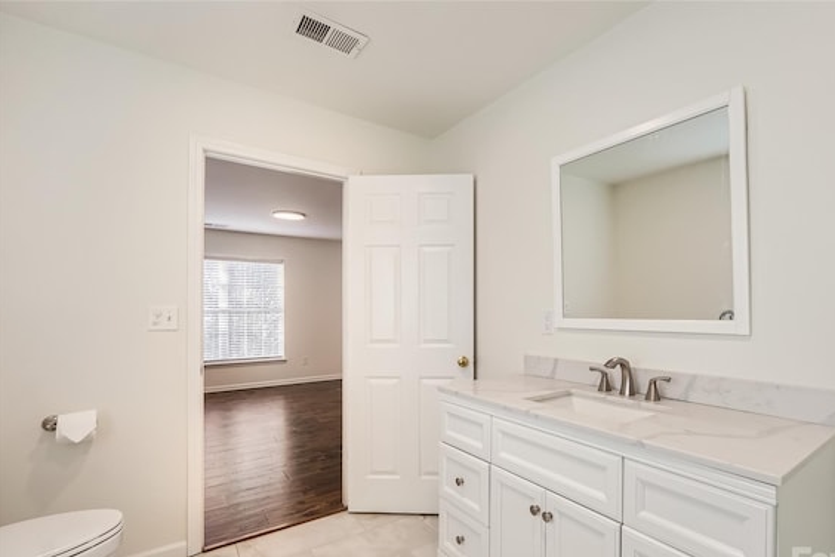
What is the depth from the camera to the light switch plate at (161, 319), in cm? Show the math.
Edges: (148, 318), (178, 318)
Real span across the line of sight ~ 14.6 cm
Span in the image = 178 - 148 = 30 px
Focal length ~ 400 px
Distance from the camera = focal length * real span / span in the image = 400 * 14.6 / 30 = 194.7 cm
